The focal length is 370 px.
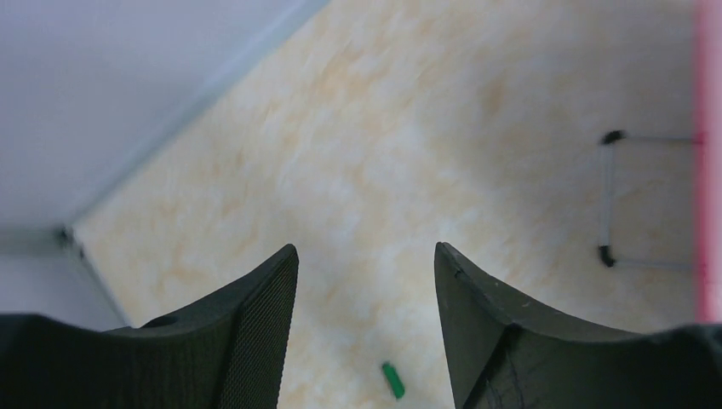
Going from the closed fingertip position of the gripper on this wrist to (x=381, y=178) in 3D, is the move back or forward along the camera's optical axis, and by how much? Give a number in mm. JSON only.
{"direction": "forward", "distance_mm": 317}

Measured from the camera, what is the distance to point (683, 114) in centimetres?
42.2

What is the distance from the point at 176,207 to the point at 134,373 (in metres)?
0.513

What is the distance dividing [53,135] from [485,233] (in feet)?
1.734

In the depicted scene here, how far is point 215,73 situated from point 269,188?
7.16 inches

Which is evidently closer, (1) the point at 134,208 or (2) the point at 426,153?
(2) the point at 426,153

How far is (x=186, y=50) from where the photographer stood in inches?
17.83

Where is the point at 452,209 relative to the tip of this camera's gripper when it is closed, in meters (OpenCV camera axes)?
(0.104, -0.014, 0.301)

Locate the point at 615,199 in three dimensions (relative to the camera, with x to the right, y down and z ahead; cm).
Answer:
(28.9, -0.6, 42.5)

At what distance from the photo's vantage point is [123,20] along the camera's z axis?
0.374 meters

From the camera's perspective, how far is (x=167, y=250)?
1.642ft

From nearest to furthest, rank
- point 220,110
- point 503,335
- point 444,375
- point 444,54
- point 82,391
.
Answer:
1. point 82,391
2. point 503,335
3. point 444,375
4. point 444,54
5. point 220,110

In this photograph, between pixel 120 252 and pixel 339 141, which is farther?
pixel 120 252

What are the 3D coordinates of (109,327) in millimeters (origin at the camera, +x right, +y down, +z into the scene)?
(-358, 171, 505)

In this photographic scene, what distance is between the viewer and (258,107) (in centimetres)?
50.0

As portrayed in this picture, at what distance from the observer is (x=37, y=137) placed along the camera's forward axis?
1.382 ft

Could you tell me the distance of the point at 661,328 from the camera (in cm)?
40.5

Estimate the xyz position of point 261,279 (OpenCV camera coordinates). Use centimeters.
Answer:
(-2.9, 2.1, 10.3)

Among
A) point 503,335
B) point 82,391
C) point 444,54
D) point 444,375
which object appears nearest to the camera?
point 82,391

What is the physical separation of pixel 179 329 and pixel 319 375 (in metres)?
0.430

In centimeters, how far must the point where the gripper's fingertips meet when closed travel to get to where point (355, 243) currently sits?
31.6

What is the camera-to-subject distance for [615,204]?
424mm

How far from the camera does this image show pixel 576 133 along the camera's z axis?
437 millimetres

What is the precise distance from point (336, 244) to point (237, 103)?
239mm

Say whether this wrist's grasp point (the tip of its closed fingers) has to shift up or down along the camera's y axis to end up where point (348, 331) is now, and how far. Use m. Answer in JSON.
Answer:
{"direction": "down", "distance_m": 0.138}

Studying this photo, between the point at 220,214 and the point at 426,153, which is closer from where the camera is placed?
the point at 426,153

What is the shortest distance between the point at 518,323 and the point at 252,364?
0.199 feet
